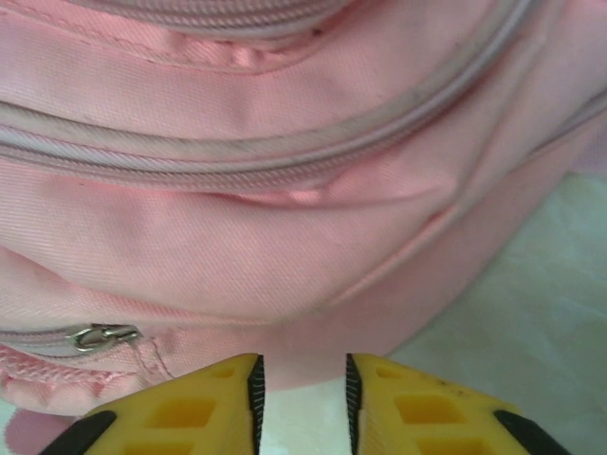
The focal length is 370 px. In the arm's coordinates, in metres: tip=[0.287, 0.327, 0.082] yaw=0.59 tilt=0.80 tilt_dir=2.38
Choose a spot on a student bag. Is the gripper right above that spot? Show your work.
Student bag: pixel (284, 218)
Spot straight below the gripper: (340, 365)
Offset right in the image ≈ -0.007 m
Offset up in the image ≈ 0.042 m
Image right, in the arm's axes = (cos(yaw), sin(yaw)) = (cos(0.59), sin(0.59)) = (0.831, 0.556)
Image up, in the arm's axes = (-sin(yaw), cos(yaw)) = (-0.556, 0.831)
Move = offset right × image right + offset up × image up = -0.007 × (0.831, 0.556) + 0.042 × (-0.556, 0.831) = (-0.029, 0.031) m
New position = tip + move = (0.287, 0.327) + (-0.029, 0.031) = (0.258, 0.358) m
Distance to move = √((-0.029)² + 0.031²) = 0.042 m
Lined up (within 0.02 m)? 0.042 ≥ 0.02, so no
